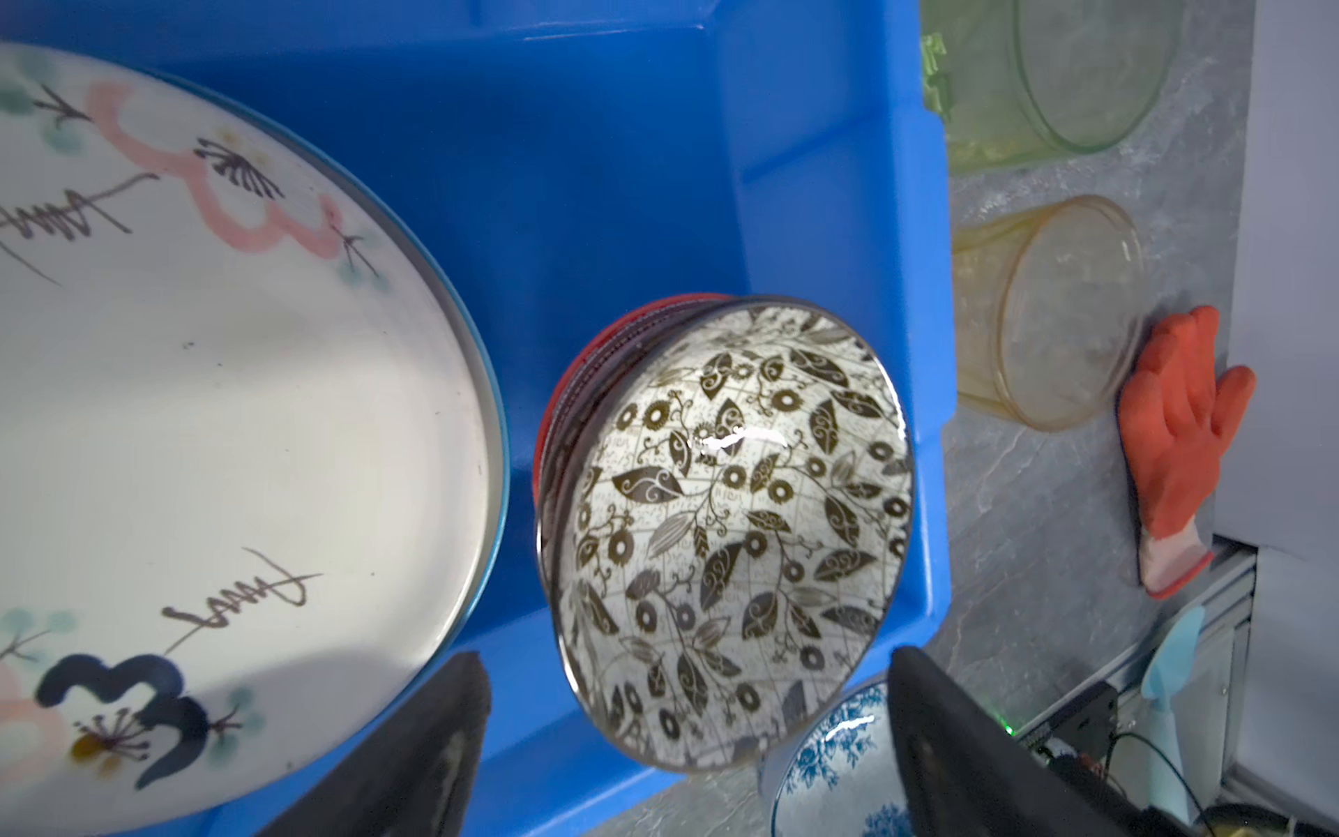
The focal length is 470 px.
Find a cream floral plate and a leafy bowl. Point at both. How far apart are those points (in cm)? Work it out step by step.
Cream floral plate: at (217, 434), depth ≈ 14.3 cm
Leafy bowl: at (731, 529), depth ≈ 17.9 cm
Offset in the image plane ≈ 16.4 cm
Depth offset = 17.9 - 14.3 = 3.6 cm
Total distance = √(offset in the image plane² + depth offset²) = √(16.4² + 3.6²) = 16.8 cm
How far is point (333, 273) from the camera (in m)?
0.139
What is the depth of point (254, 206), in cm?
13.1
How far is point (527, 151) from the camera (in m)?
0.185
